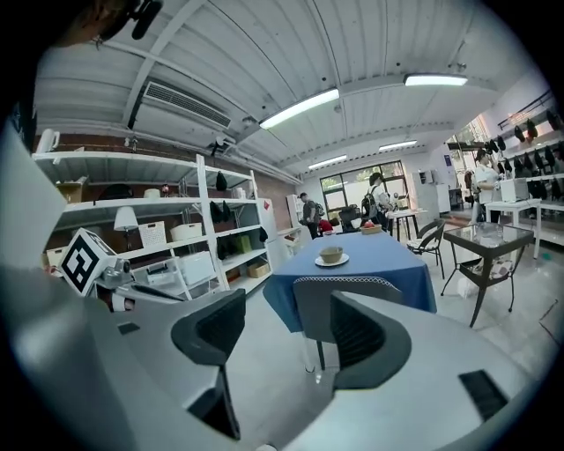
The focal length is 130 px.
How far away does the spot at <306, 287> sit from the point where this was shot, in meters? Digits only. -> 0.412
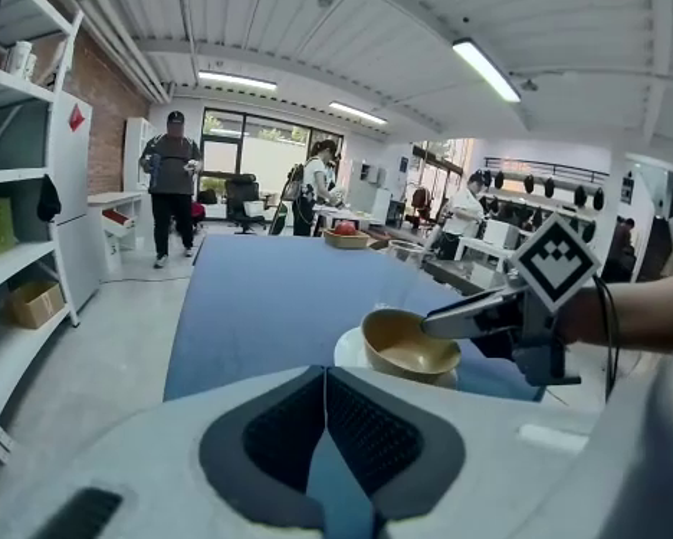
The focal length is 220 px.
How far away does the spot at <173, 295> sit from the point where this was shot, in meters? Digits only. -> 1.578
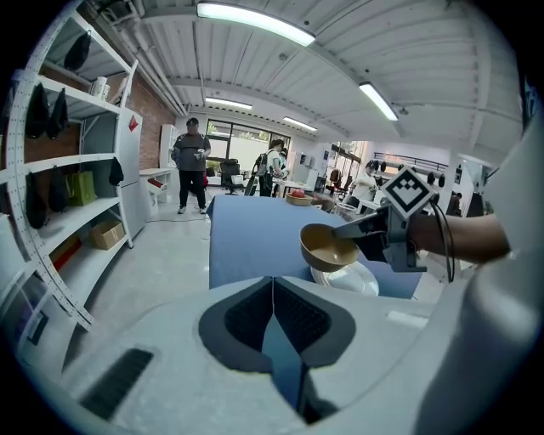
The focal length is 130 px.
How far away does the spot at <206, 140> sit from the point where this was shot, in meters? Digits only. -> 1.875
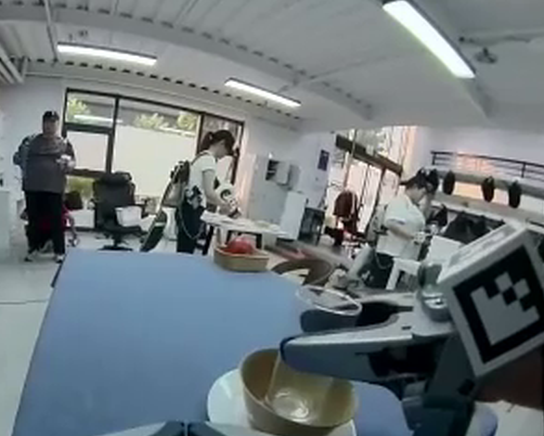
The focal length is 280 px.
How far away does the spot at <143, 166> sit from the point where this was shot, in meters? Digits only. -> 4.980
